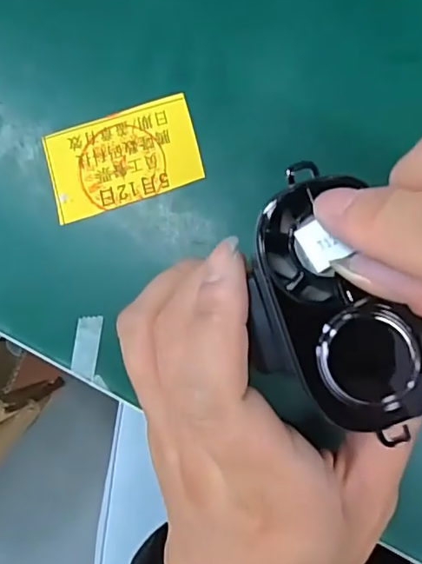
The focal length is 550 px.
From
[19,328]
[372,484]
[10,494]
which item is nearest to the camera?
[372,484]

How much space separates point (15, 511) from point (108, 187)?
96.9 centimetres

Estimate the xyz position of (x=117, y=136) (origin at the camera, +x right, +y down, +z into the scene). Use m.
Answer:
(-0.040, -0.063, 0.229)

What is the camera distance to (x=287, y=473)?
154 mm

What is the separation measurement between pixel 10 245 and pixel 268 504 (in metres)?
0.29

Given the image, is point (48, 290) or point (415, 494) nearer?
point (415, 494)

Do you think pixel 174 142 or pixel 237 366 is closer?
pixel 237 366

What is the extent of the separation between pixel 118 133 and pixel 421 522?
0.20 metres

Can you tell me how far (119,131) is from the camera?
0.750 ft

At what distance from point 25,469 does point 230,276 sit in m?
1.01

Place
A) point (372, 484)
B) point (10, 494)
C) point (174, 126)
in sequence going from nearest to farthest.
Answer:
point (372, 484), point (174, 126), point (10, 494)

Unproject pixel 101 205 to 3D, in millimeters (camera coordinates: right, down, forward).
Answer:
(-47, -33, 228)

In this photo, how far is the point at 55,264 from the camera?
422mm

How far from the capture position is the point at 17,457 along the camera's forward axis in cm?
102.9

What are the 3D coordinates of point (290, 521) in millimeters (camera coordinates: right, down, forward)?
(22, 65, 160)

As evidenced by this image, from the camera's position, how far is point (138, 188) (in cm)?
22.8

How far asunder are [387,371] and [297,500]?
0.04 m

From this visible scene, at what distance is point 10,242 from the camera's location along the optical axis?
1.276ft

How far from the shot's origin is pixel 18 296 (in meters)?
0.40

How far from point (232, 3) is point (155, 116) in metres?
0.08

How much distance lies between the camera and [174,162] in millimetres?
228

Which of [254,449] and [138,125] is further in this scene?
[138,125]

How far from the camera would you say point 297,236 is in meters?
0.14
